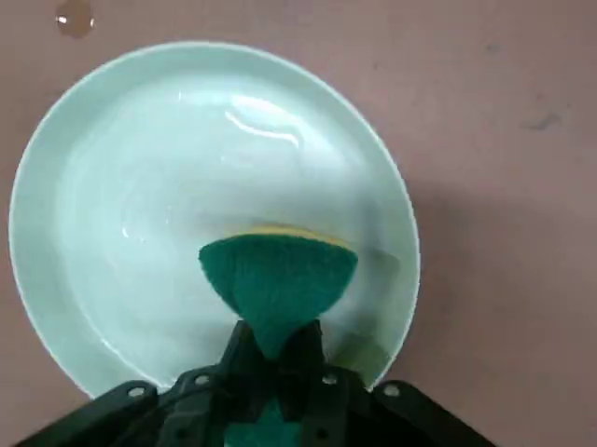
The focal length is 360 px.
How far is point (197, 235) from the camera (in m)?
0.172
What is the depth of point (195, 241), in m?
0.173
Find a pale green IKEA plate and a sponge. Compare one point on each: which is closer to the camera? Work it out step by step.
Pale green IKEA plate: pixel (141, 186), depth ~ 17.0 cm
Sponge: pixel (278, 277), depth ~ 12.8 cm
Compare the depths: 12.8 < 17.0
Closer: sponge
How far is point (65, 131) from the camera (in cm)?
15.7
